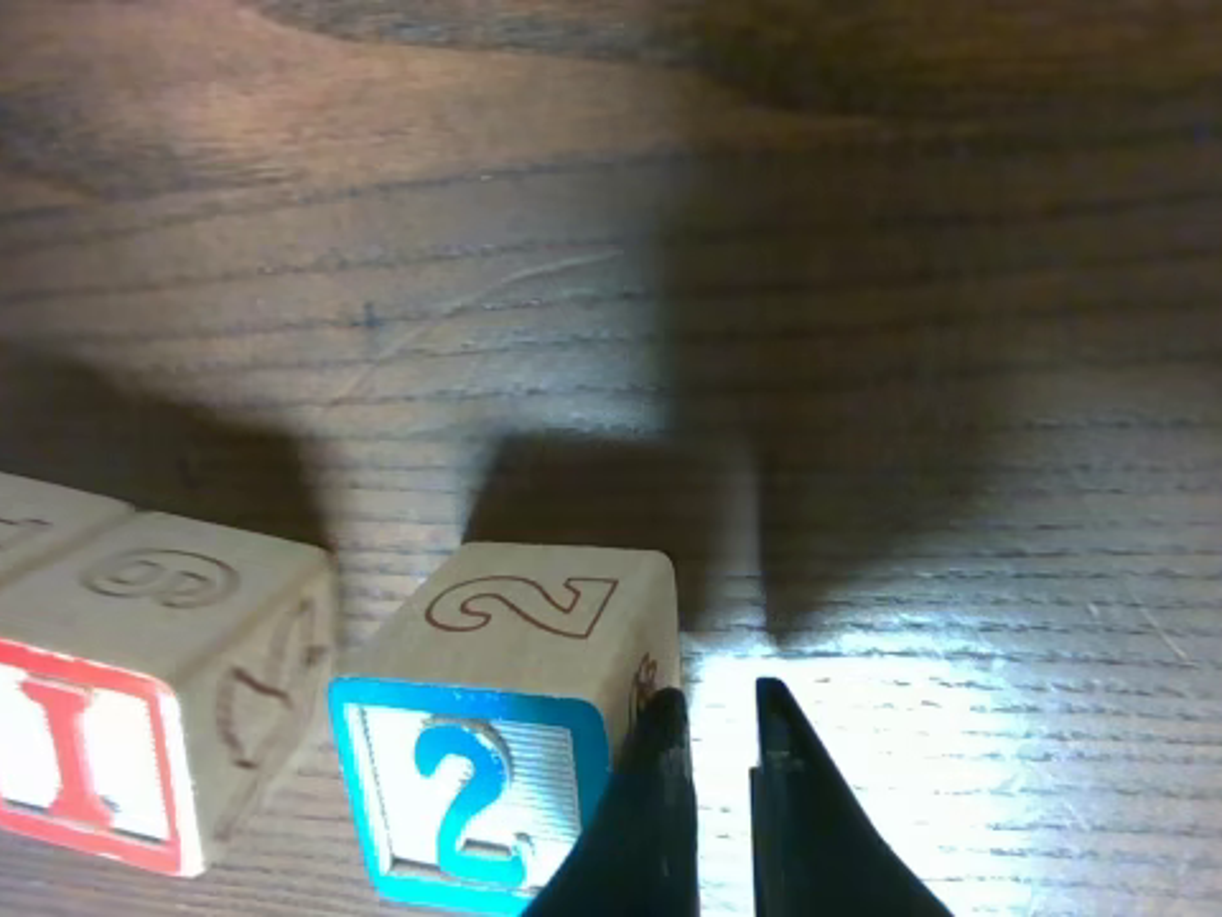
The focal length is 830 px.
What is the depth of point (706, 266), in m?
0.091
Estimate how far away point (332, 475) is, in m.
0.109
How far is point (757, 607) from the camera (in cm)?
10.4
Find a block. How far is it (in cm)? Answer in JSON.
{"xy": [141, 661], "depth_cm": 8.9}
